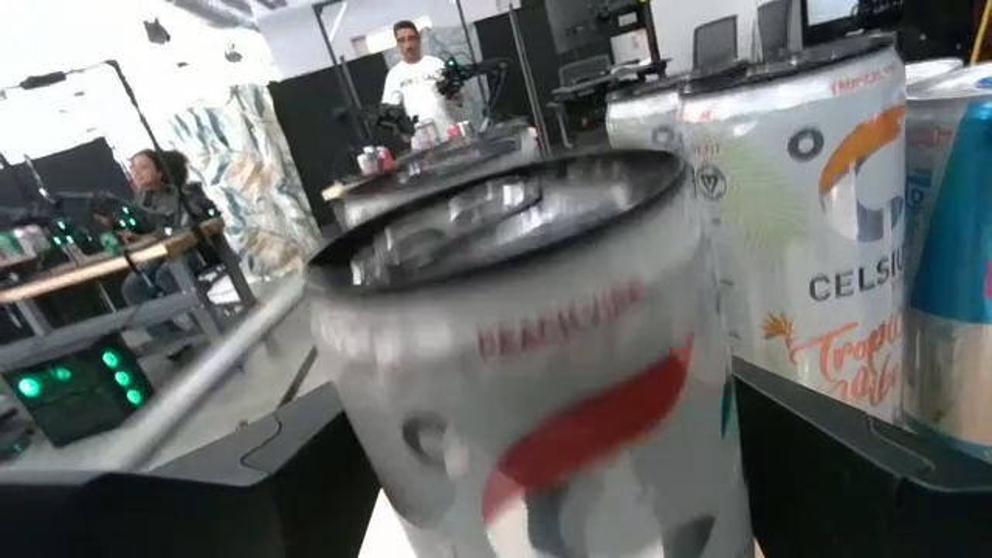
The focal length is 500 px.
> Vertical offset of the white can w.r.t. gripper axis, gripper frame.
A: 3 cm up
B: 3 cm down
A
